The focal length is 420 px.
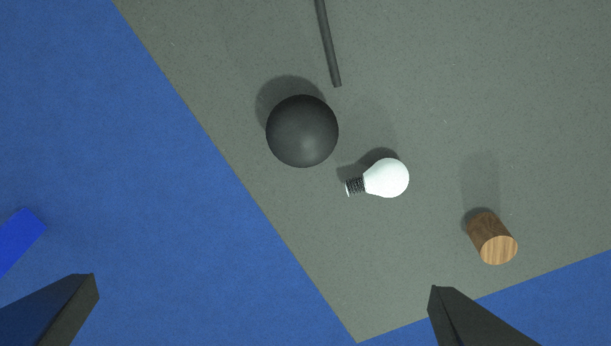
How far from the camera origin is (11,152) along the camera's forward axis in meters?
1.344

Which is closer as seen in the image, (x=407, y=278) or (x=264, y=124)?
(x=264, y=124)

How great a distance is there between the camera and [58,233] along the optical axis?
1.494m

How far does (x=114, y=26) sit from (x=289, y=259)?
95.1 centimetres

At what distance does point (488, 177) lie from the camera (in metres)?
0.379

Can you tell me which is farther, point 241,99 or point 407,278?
point 407,278

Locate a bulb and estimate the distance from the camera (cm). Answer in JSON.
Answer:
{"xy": [380, 179], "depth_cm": 34.5}

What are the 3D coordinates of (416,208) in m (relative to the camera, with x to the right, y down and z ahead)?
(0.104, 0.033, 0.394)

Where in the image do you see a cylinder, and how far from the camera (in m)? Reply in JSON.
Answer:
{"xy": [491, 238], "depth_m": 0.366}

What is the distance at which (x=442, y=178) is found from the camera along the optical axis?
379 mm

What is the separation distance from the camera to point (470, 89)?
1.117ft

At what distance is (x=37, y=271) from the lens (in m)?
1.576

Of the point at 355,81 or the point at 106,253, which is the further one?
the point at 106,253

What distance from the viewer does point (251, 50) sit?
0.325 meters

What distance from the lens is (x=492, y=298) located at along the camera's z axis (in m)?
1.651

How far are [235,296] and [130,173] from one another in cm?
62.6

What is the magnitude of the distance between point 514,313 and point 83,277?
1.896 metres

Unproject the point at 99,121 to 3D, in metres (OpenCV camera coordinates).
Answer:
(-0.635, -0.159, 1.296)

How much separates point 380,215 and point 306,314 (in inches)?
54.98

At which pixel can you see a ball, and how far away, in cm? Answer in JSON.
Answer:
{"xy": [302, 131], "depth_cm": 29.8}
